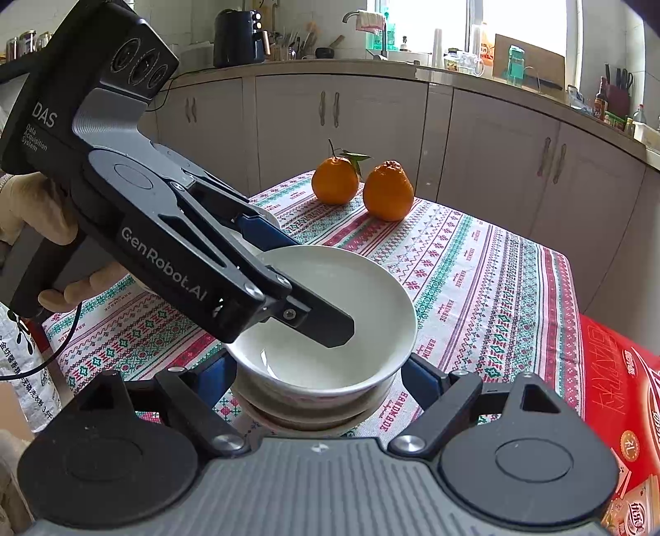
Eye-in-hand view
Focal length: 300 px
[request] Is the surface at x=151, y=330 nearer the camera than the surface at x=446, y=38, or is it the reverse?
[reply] surface at x=151, y=330
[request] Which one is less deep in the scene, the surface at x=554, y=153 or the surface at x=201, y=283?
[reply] surface at x=201, y=283
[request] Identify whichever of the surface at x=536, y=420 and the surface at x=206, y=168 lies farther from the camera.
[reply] surface at x=206, y=168
